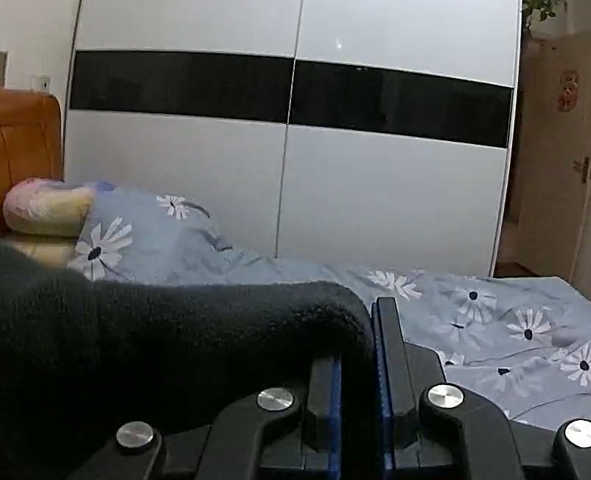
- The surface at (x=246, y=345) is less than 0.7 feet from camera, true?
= yes
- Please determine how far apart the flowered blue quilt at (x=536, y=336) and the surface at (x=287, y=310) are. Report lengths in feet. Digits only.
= 3.9
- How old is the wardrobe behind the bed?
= The photo can't show how old the wardrobe is.
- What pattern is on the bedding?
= White daisy-like flowers
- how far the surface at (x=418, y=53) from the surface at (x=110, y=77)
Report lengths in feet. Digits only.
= 4.5
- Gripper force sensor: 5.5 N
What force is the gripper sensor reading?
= 5.5 N
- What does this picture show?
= A robot gripper and some dark fuzzy fabric are in front of a bed with floral bedding, with a white wardrobe with a black band and a door behind it.
